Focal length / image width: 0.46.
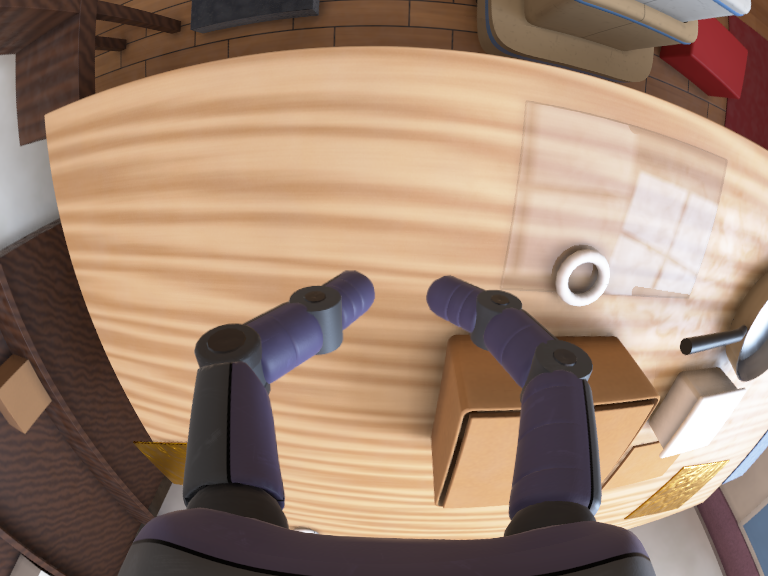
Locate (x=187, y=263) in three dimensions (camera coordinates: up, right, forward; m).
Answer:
(0.029, -0.235, 0.375)

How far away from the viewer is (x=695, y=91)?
0.794 meters

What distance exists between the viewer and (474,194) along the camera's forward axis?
325mm

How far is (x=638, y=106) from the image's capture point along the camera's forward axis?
0.264 m

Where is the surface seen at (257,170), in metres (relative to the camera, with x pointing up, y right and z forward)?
(0.117, -0.126, 0.322)

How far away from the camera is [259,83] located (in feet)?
0.921

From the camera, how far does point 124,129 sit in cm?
29.7

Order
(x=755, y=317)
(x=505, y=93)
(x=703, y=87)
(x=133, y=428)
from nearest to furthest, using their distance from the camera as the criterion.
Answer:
(x=505, y=93) < (x=755, y=317) < (x=703, y=87) < (x=133, y=428)

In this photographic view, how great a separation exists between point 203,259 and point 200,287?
0.040m

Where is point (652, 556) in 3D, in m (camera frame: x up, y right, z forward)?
(-1.415, 1.415, 1.068)

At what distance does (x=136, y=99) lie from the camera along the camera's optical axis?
11.07 inches

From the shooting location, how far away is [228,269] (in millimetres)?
376

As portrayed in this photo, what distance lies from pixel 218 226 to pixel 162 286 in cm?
13.0

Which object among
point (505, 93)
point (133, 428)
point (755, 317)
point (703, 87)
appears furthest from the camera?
point (133, 428)

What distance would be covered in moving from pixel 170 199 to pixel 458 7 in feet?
3.203

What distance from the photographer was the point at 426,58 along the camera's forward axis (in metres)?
0.267

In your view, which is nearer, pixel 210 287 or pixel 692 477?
pixel 210 287

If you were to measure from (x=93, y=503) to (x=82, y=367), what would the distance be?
0.639 m

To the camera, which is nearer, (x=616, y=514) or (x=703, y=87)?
(x=616, y=514)

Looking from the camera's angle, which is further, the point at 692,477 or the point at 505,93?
the point at 692,477

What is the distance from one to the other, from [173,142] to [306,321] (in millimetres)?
331

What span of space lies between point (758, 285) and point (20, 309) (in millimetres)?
1917

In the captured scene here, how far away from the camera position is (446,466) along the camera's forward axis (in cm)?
34.2
